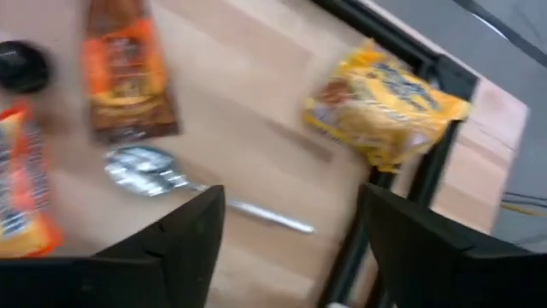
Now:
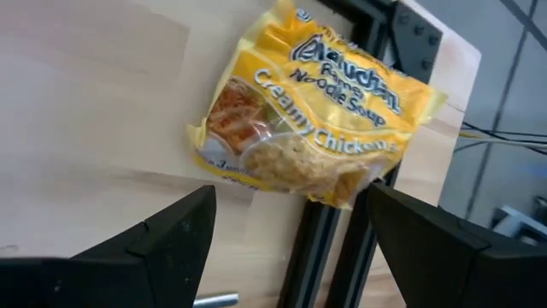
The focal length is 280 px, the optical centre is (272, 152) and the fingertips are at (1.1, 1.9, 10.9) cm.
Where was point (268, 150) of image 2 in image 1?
[349, 109]
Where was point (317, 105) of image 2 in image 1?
[380, 91]
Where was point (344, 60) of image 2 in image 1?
[401, 76]
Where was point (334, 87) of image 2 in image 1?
[392, 85]
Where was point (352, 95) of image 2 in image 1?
[404, 92]
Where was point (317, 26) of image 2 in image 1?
[386, 56]
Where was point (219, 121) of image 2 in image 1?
[323, 95]
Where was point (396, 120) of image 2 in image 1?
[434, 112]
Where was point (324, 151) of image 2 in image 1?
[382, 115]
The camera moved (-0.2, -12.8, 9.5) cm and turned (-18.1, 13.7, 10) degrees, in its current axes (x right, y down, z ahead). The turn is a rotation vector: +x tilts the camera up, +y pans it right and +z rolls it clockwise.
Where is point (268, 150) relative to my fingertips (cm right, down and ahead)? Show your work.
Match in image 1: (349, 109)
Lens distortion: small
Corrected for the turn = (349, 109) rotated by (18.1, -13.7, -10) degrees = (267, 5)
Shift in y = 5 − 150 = -145 px
Pixels from centre = 5 − 152 = -147 px
Depth = (focal length × move down − pixels from centre × move ahead) / shift = (280 × (-12.8) − (-147) × 9.5) / (-145) = (-3584 − (-1396.5)) / (-145) = -2187.5 / (-145) = 15.1 cm
Right of the camera = (x − centre x) × depth / focal length = (268 − 272) × 15.1 / 280 = -0.2 cm
Down from the camera = (y − centre y) × depth / focal length = (150 − 152) × 15.1 / 280 = -0.1 cm
Offset = (right, down, depth) − fingertips = (-0.2, -0.1, 15.1) − (1.1, 1.9, 10.9) = (-1.3, -2.0, 4.2) cm
Is that point where the fingertips would close? no
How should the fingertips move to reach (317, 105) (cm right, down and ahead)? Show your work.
Match in image 1: (380, 91)
Lens distortion: small
Corrected for the turn = (380, 91) rotated by (18.1, -13.7, -10) degrees = (297, -19)
Shift in y = -19 − 105 = -124 px
Pixels from centre = -19 − 152 = -171 px
Depth = (focal length × move down − pixels from centre × move ahead) / shift = (280 × (-12.8) − (-171) × 9.5) / (-124) = (-3584 − (-1624.5)) / (-124) = -1959.5 / (-124) = 15.8 cm
Right of the camera = (x − centre x) × depth / focal length = (317 − 272) × 15.8 / 280 = 2.5 cm
Down from the camera = (y − centre y) × depth / focal length = (105 − 152) × 15.8 / 280 = -2.7 cm
Offset = (right, down, depth) − fingertips = (2.5, -2.7, 15.8) − (1.1, 1.9, 10.9) = (1.4, -4.6, 4.9) cm
Is that point where the fingertips would close? no
